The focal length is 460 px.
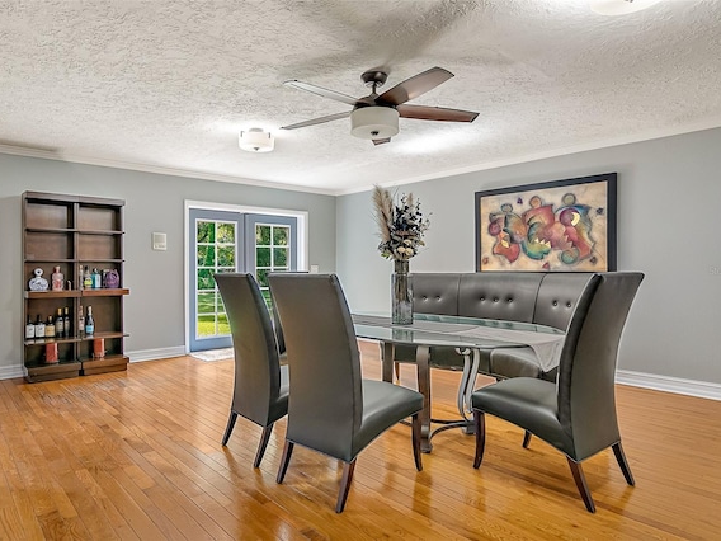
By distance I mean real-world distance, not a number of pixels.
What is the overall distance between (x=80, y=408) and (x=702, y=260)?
16.4 feet

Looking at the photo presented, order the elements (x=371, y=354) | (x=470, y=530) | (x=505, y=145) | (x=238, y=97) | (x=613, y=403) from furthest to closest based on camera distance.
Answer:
(x=371, y=354) → (x=505, y=145) → (x=238, y=97) → (x=613, y=403) → (x=470, y=530)

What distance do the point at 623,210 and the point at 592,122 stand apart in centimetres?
91

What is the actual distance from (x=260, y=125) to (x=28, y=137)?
2.14m

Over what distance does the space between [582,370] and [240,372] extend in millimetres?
1779

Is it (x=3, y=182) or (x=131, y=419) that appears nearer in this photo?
(x=131, y=419)

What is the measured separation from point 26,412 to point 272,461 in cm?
211

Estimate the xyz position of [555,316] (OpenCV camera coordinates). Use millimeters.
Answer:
(1560, 371, 3739)

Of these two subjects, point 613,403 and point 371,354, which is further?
point 371,354

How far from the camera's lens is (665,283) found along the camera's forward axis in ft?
13.1

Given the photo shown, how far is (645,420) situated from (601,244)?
1683 millimetres

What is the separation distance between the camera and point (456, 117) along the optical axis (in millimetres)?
2805

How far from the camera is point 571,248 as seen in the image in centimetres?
446

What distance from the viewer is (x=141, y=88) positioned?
2924mm

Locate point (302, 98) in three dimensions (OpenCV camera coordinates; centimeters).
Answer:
(-40, -118, 316)

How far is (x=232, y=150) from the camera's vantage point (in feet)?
14.9

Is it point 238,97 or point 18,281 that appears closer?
point 238,97

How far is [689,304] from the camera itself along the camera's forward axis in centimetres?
386

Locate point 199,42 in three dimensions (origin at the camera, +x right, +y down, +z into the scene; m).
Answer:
(-0.83, -1.17, 2.34)

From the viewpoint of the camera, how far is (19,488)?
2.14m

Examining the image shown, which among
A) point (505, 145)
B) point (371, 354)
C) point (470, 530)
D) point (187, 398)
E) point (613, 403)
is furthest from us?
point (371, 354)

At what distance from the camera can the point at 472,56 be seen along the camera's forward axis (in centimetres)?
256

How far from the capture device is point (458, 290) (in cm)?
434
